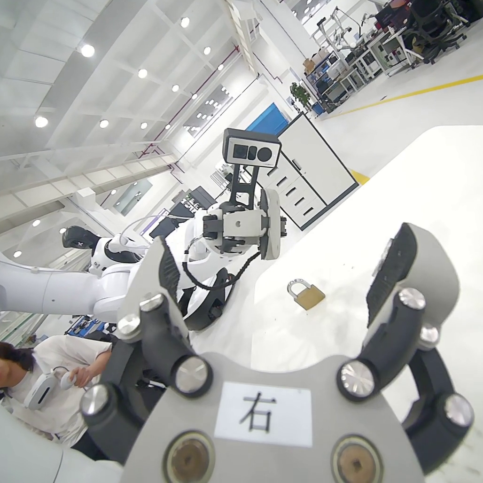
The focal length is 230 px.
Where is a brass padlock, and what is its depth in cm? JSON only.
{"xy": [312, 296], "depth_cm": 37.8}
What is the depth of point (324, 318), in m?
0.343
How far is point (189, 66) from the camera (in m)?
5.025
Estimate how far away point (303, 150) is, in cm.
200.3
